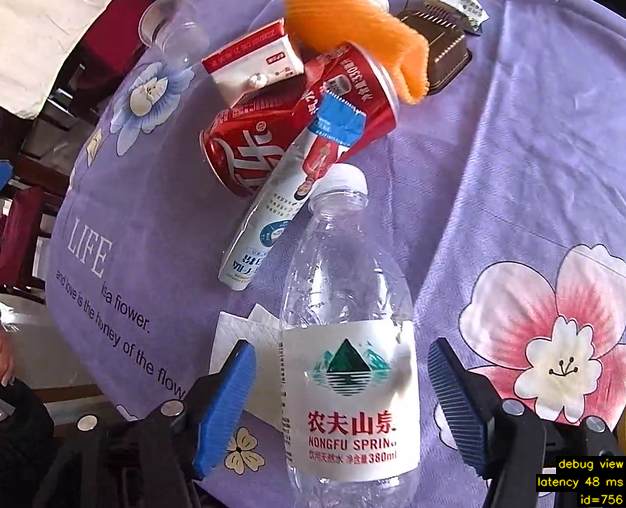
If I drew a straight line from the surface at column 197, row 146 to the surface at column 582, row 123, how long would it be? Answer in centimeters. roughly 31.4 centimeters
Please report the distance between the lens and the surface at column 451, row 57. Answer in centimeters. roughly 17.6 centimeters
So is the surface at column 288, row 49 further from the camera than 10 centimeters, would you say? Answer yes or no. yes
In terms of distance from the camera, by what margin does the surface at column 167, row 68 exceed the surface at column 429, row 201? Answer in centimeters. roughly 12.3 centimeters
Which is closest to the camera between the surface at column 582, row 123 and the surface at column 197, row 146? the surface at column 582, row 123
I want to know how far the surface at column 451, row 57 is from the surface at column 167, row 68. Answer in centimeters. roughly 31.6 centimeters
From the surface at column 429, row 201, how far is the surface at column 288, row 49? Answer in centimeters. roughly 12.5 centimeters
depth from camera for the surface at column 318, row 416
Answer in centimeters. roughly 11.2 centimeters
